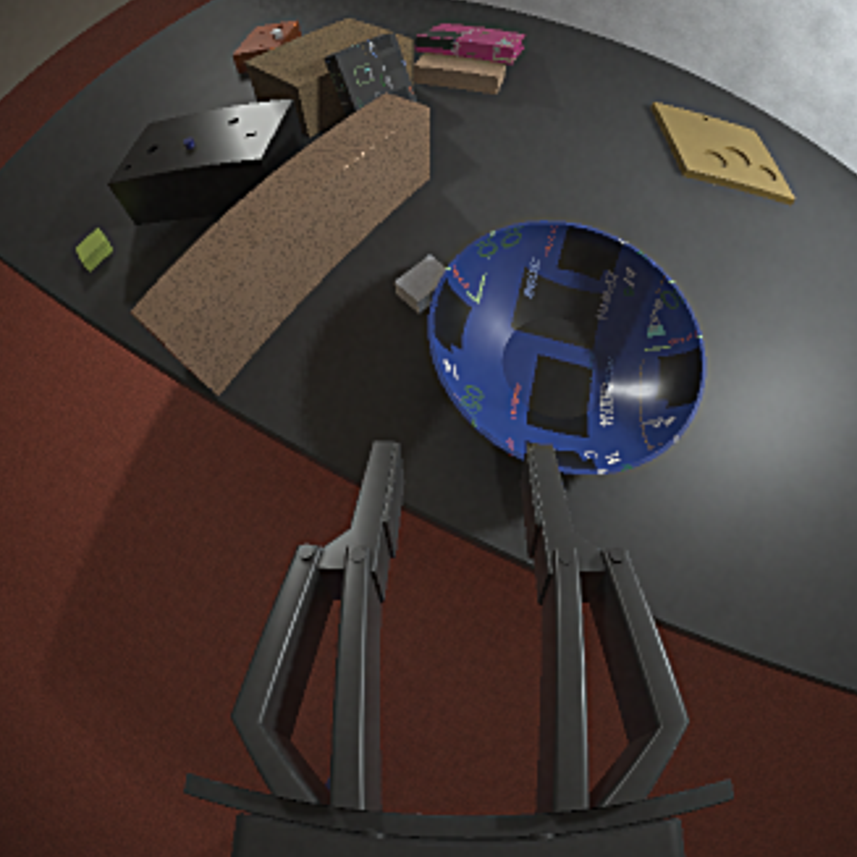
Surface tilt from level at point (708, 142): 3°
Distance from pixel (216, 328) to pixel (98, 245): 21 cm
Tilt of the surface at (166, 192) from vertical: 0°
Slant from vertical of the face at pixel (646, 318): 45°
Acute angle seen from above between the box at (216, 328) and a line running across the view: 55°
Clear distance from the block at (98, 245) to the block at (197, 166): 3 cm
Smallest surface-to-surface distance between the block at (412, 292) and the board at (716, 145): 27 cm
